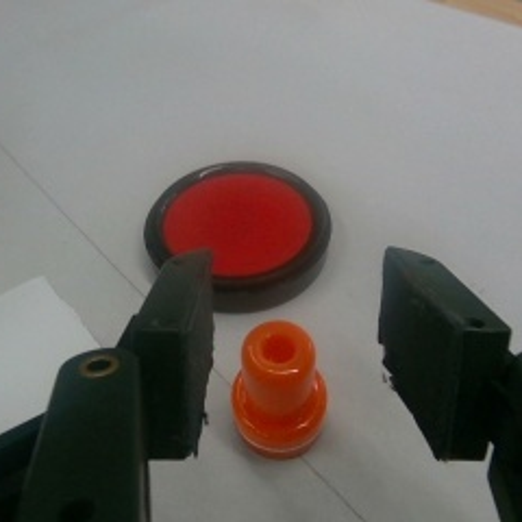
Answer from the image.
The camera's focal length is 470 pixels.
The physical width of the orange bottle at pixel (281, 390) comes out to 2.5 centimeters.
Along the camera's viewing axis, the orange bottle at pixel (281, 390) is 11.2 centimeters out.
